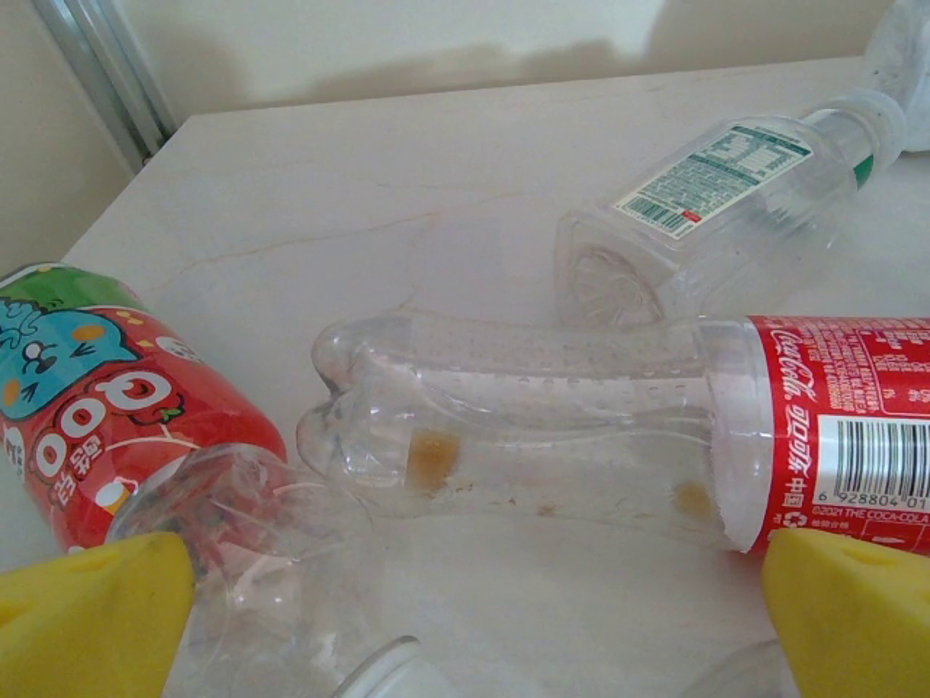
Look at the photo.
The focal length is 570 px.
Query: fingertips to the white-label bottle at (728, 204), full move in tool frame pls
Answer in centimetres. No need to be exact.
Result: 8 right; 4 up; 11 forward
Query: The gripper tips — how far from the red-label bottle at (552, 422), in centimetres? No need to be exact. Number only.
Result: 6
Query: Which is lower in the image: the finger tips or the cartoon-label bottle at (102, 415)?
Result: the finger tips
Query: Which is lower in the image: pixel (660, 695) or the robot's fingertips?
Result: pixel (660, 695)
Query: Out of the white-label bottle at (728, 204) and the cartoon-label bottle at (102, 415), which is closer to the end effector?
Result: cartoon-label bottle
